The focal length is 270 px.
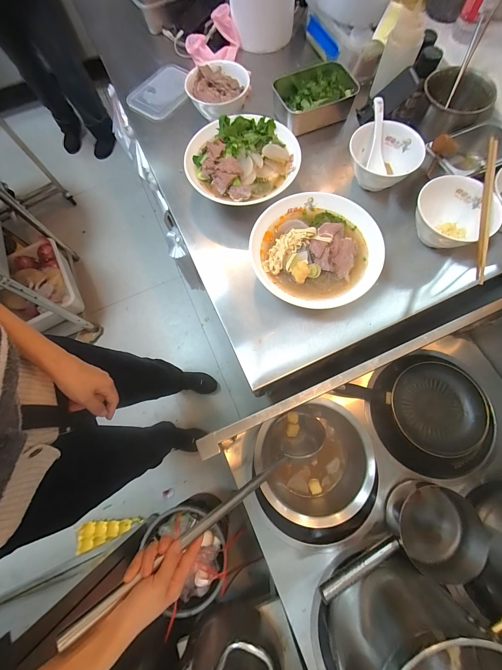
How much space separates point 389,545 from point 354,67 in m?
1.17

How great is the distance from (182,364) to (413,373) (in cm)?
96.3

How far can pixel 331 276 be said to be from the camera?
47.4cm

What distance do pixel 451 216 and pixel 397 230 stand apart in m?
0.10

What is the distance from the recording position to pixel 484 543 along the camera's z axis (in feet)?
1.86

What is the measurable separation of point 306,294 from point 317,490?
499mm

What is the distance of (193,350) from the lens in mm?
1338

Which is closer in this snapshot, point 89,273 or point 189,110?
point 189,110

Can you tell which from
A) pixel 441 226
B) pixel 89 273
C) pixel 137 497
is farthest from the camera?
pixel 89 273

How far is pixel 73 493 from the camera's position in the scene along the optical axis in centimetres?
53.0

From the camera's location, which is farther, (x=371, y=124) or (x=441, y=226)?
(x=371, y=124)

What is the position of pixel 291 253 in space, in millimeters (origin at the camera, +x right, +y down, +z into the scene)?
(71, -144, 476)

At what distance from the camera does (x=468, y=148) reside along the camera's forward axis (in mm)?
620

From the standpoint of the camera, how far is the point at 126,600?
334mm

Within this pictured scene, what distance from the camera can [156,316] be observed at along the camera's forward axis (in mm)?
1406

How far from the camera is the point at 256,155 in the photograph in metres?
0.55

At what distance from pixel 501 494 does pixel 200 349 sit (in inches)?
45.16

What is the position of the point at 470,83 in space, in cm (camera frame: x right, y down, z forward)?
(49.2, -56.4, 60.5)

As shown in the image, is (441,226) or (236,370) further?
(236,370)

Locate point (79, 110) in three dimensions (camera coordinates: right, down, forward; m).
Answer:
(-1.030, -1.345, 1.620)

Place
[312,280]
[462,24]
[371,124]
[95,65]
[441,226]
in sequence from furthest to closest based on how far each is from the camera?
1. [95,65]
2. [462,24]
3. [371,124]
4. [441,226]
5. [312,280]

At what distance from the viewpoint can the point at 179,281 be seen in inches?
55.24

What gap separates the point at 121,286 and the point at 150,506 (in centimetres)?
106.1
